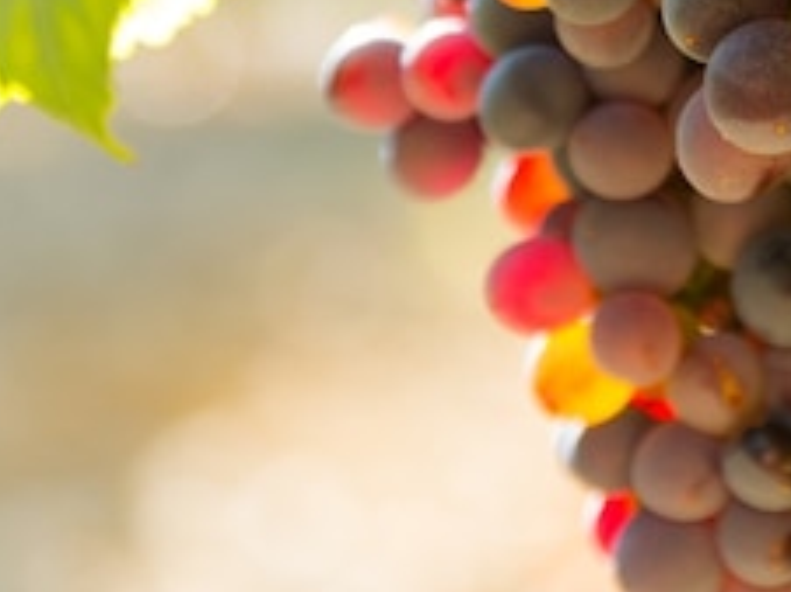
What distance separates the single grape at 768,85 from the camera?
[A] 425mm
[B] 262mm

A

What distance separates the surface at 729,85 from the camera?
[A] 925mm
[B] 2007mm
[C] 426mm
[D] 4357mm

C

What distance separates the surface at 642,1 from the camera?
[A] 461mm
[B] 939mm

A

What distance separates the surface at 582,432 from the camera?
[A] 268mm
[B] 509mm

B

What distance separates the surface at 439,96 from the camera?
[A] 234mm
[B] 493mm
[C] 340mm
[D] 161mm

B

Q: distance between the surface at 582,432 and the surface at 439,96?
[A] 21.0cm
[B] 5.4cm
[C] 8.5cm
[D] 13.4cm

B

